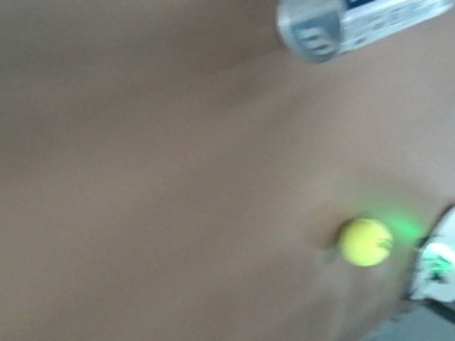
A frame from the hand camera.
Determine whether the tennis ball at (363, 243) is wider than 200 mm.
nope
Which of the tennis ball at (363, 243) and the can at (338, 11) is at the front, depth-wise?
The can is closest.
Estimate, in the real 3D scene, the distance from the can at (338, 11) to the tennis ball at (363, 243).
I get 38.3 cm.
